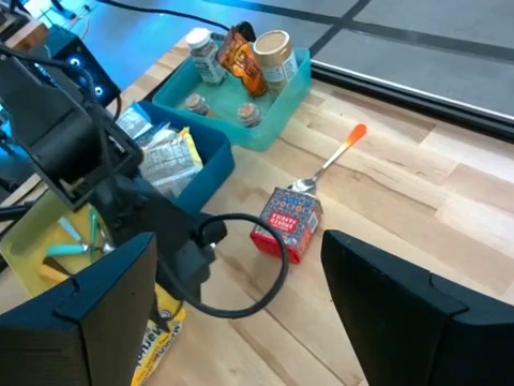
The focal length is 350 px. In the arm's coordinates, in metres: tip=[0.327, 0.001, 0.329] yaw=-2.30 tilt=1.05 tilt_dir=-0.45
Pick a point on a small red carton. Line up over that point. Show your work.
Small red carton: pixel (292, 212)
Spot straight below the gripper: (367, 383)
Gap right in the image: about -0.042 m
Gap up in the image: about 0.191 m
Image right, in the arm's axes = (cos(yaw), sin(yaw)) = (cos(-2.30), sin(-2.30)) = (-0.666, -0.746)
Image up, in the arm's axes = (-sin(yaw), cos(yaw)) = (0.746, -0.666)
Move = gap right * image right + gap up * image up = -0.042 * (-0.666, -0.746) + 0.191 * (0.746, -0.666) = (0.170, -0.096) m
Target = tip + move = (0.327, 0.001) + (0.170, -0.096) = (0.497, -0.095) m
Distance to move = sqrt(0.170^2 + (-0.096)^2) = 0.195 m
Already lined up (within 0.02 m)? 0.195 >= 0.02, so no
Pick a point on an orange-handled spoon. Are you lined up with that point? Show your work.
Orange-handled spoon: pixel (304, 186)
Spot straight below the gripper: (367, 383)
Gap right in the image: about -0.025 m
Gap up in the image: about 0.251 m
Image right, in the arm's axes = (cos(yaw), sin(yaw)) = (cos(-2.30), sin(-2.30)) = (-0.666, -0.746)
Image up, in the arm's axes = (-sin(yaw), cos(yaw)) = (0.746, -0.666)
Move = gap right * image right + gap up * image up = -0.025 * (-0.666, -0.746) + 0.251 * (0.746, -0.666) = (0.204, -0.149) m
Target = tip + move = (0.327, 0.001) + (0.204, -0.149) = (0.531, -0.148) m
Distance to move = sqrt(0.204^2 + (-0.149)^2) = 0.253 m
Lined up (within 0.02 m)? 0.253 >= 0.02, so no
